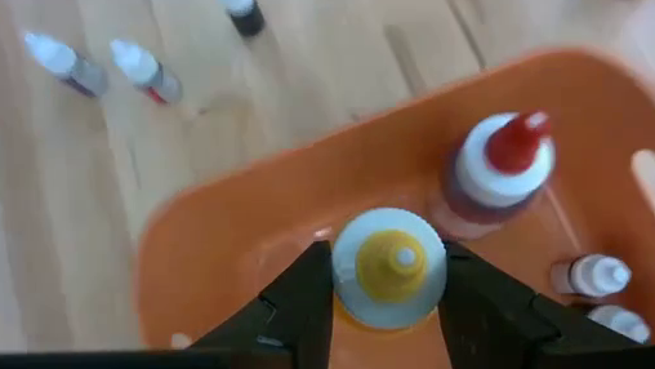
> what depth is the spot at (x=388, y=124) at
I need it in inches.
around 6.4 inches
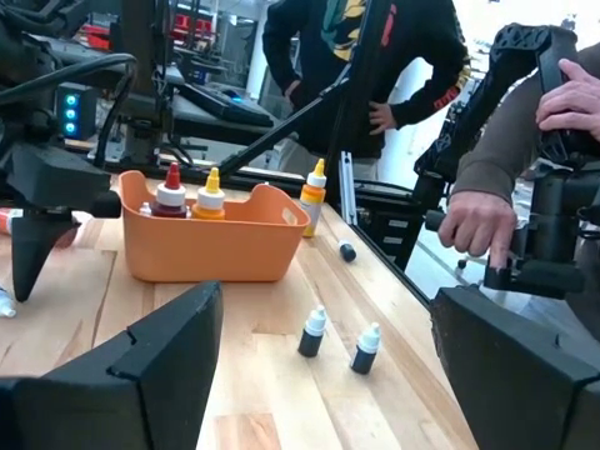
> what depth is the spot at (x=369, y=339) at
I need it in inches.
around 14.4 inches
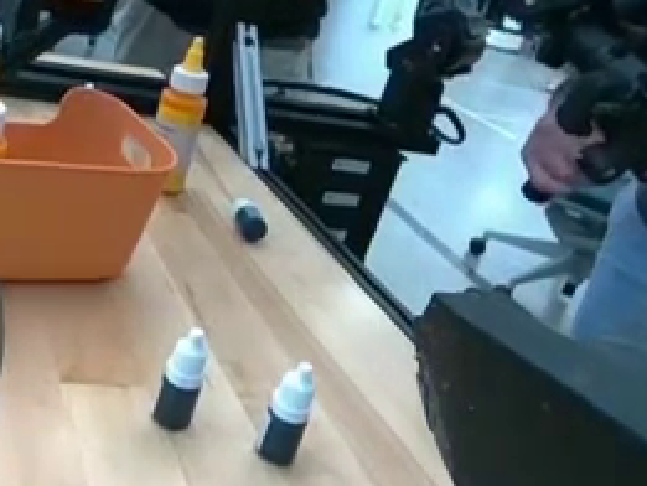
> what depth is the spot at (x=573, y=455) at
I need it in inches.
around 3.3 inches
